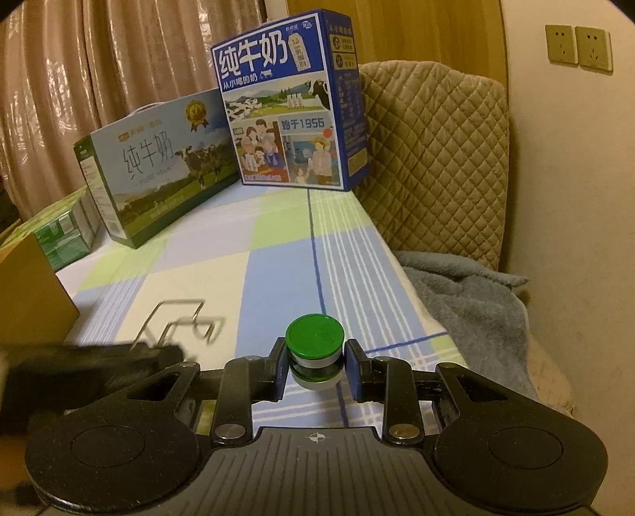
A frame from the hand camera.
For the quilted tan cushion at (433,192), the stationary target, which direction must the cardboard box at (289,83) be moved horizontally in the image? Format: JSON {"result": "right"}
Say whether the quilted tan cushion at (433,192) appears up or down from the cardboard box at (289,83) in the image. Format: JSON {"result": "down"}
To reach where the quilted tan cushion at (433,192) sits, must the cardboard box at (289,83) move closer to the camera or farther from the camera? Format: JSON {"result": "farther"}
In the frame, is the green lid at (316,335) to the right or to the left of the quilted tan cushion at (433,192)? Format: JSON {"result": "left"}
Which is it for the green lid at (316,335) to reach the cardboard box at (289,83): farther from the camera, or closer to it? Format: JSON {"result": "farther"}
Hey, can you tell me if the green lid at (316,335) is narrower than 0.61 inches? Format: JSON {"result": false}
